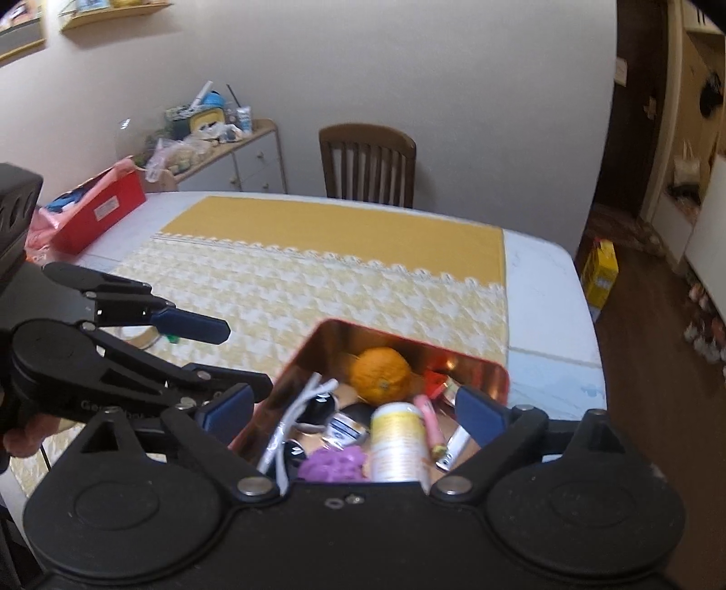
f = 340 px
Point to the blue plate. I can't tell, because I don't see any blue plate.
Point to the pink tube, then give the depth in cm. [431, 425], 27.1 cm
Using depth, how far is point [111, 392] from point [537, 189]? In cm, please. 133.3 cm
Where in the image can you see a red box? [97, 213]
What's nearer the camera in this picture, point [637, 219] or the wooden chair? The wooden chair
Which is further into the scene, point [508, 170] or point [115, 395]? Point [508, 170]
